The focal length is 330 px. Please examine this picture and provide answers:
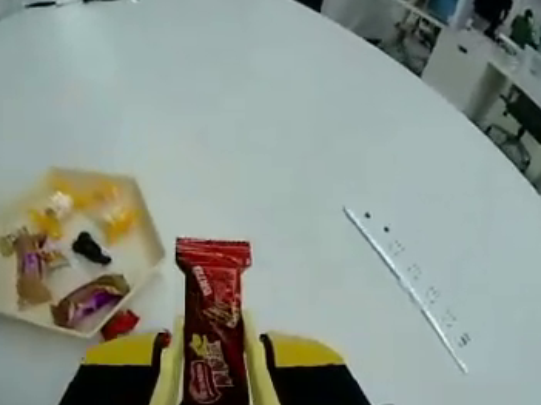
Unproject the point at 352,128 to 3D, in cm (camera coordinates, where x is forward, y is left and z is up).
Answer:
(58.6, -15.5, 13.5)

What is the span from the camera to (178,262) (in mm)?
148

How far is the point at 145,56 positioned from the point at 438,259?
2.210 feet

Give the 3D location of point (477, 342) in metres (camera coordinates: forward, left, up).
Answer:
(0.357, -0.297, -0.193)

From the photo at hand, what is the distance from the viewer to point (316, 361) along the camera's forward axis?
0.291 feet

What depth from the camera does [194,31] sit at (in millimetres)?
733

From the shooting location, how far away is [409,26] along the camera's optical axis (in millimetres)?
2633

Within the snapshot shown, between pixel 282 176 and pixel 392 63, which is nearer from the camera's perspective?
pixel 282 176

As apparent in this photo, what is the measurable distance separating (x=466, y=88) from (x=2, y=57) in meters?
2.377

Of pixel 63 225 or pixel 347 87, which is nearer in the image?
pixel 63 225

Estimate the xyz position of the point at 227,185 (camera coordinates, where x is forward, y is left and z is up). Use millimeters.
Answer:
(430, 57, 23)

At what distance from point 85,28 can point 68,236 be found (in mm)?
666

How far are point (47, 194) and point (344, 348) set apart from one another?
39.5cm

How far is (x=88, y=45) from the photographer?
0.611 meters

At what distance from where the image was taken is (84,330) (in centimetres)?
24.5

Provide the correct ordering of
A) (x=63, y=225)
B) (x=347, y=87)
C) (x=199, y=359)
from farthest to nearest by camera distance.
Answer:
(x=347, y=87) → (x=63, y=225) → (x=199, y=359)

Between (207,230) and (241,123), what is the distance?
21.5 cm

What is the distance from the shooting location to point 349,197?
1.535 feet

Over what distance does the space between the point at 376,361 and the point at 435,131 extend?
21.43 inches

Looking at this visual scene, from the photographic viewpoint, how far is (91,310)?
0.263 meters

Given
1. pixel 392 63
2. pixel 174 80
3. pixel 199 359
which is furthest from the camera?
pixel 392 63

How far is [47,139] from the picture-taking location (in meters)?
0.406

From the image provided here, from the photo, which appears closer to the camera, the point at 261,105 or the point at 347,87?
the point at 261,105
